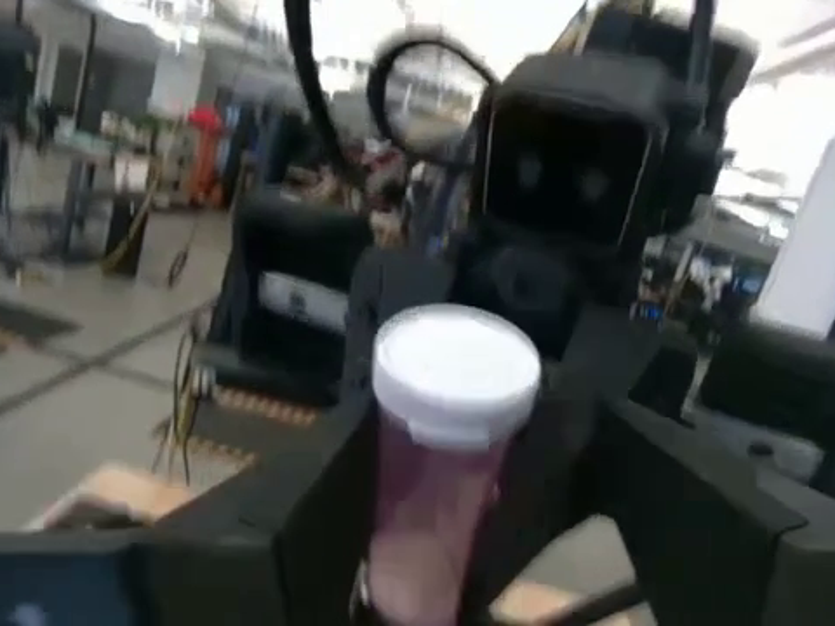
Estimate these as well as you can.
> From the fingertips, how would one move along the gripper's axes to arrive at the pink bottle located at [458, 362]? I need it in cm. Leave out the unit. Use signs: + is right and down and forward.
[-1, -2, -1]
